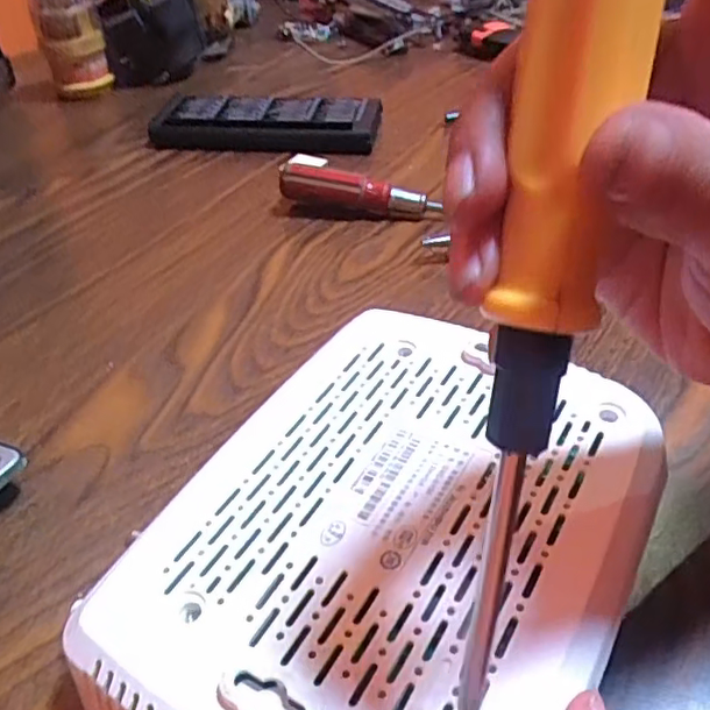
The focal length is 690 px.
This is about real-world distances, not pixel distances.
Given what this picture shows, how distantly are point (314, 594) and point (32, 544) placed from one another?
115mm

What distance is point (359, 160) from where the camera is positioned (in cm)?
45.9

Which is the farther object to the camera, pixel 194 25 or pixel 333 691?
pixel 194 25

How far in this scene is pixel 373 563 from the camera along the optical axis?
19.2 centimetres

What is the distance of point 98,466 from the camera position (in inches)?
10.50

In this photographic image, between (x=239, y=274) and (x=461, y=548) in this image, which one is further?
(x=239, y=274)

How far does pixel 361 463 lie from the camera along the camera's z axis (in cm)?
21.9

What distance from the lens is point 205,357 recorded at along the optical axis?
0.310 metres

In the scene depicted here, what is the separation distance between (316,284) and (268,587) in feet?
0.628

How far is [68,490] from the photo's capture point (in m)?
0.259

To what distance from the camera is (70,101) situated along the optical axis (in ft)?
1.808

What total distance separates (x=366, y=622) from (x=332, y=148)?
13.77 inches

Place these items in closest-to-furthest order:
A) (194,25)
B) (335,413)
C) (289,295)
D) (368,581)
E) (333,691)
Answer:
(333,691)
(368,581)
(335,413)
(289,295)
(194,25)

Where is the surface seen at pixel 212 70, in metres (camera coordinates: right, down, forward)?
(-0.121, -0.241, 0.589)

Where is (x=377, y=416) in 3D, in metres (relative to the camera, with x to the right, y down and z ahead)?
(0.008, 0.021, 0.235)

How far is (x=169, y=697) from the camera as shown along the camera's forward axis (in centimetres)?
16.7

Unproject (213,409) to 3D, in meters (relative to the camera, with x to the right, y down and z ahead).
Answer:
(-0.059, 0.022, 0.289)

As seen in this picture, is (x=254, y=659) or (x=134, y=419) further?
(x=134, y=419)

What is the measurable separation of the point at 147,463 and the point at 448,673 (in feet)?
0.485

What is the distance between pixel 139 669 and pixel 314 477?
72 millimetres

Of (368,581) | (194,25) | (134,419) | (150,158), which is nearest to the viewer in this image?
(368,581)

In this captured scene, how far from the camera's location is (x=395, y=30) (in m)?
0.644

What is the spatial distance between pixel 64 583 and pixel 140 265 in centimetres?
18.8
